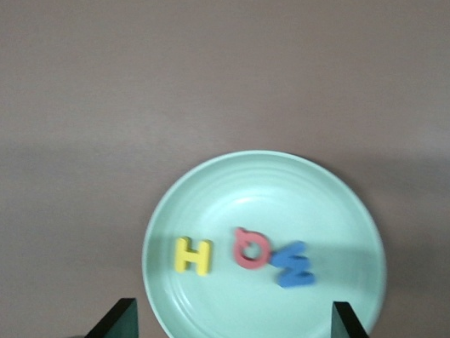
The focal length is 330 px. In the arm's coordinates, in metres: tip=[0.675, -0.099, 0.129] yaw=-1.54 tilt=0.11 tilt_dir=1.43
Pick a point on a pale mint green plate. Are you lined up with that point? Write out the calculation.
Pale mint green plate: at (254, 331)
Going straight down, the gripper lands at: (259, 254)
Offset right in the image ≈ -0.006 m
Offset up in the image ≈ -0.074 m
Image right, in the arm's axes = (cos(yaw), sin(yaw)) = (cos(-1.54), sin(-1.54)) = (0.031, -1.000)
Image up, in the arm's axes = (-sin(yaw), cos(yaw)) = (1.000, 0.031)
Move = offset right × image right + offset up × image up = -0.006 × (0.031, -1.000) + (-0.074) × (1.000, 0.031) = (-0.074, 0.004) m
Goal = tip + move = (0.675, -0.099) + (-0.074, 0.004) = (0.601, -0.095) m
Distance to move = √((-0.074)² + 0.004²) = 0.074 m
Lined up (within 0.02 m)? 0.074 ≥ 0.02, so no
